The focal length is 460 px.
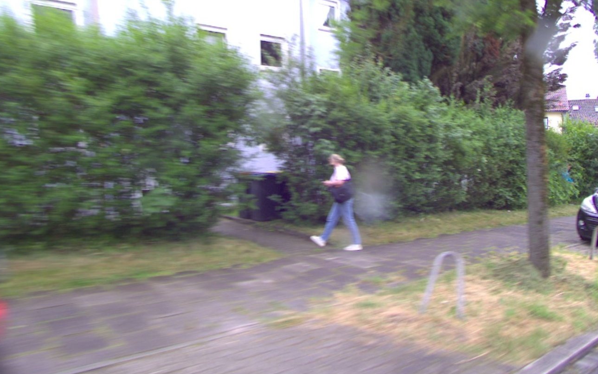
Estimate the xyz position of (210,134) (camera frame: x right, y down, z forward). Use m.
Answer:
(-1.30, -0.74, 6.80)

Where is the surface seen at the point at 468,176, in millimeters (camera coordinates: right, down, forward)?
(4750, -284, 12767)

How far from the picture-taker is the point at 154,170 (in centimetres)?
686

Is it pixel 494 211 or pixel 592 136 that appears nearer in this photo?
pixel 494 211

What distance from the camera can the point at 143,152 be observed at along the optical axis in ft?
22.1

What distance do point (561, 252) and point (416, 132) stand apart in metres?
3.78

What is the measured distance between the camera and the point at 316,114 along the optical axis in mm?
8708

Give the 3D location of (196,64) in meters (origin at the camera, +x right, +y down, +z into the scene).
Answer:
(-1.46, -1.68, 6.55)

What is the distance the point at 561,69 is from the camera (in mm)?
14683

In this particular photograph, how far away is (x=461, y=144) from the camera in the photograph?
10969mm

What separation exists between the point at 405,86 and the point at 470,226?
347 centimetres

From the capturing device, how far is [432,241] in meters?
8.66

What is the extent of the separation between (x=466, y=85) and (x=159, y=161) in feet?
36.5

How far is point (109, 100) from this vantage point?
5801mm

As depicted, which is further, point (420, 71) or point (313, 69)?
point (420, 71)

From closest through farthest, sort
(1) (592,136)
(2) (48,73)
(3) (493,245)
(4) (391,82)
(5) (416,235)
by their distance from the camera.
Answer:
(2) (48,73)
(3) (493,245)
(5) (416,235)
(4) (391,82)
(1) (592,136)

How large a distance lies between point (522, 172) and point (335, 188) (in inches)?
353

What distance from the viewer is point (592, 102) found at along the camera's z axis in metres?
49.0

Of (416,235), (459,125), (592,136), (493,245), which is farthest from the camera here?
(592,136)

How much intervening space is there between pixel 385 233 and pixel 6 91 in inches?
258

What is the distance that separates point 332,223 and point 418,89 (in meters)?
4.41

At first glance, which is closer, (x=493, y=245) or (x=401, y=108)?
(x=493, y=245)

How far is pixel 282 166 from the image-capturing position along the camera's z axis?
10.1 m
